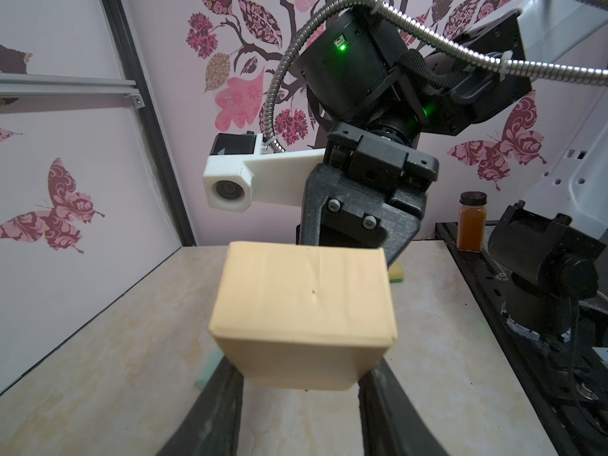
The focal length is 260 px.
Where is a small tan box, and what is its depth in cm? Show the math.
Location: (304, 328)
Opposite edges: (213, 312), (395, 322)
Apparent size = sqrt((395 - 213)^2 + (322 - 312)^2) = 182 px
Real size ≈ 4.8 cm
Depth = focal length * real size / apparent size = 260 * 4.8 / 182 = 6.9 cm
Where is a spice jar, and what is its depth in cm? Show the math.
Location: (472, 219)
Opposite edges: (469, 250), (474, 191)
Apparent size = sqrt((474 - 469)^2 + (250 - 191)^2) = 59 px
Real size ≈ 11.6 cm
Depth = focal length * real size / apparent size = 260 * 11.6 / 59 = 51.1 cm
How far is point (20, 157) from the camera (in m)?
0.463
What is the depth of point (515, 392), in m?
0.286
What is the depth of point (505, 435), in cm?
25.1
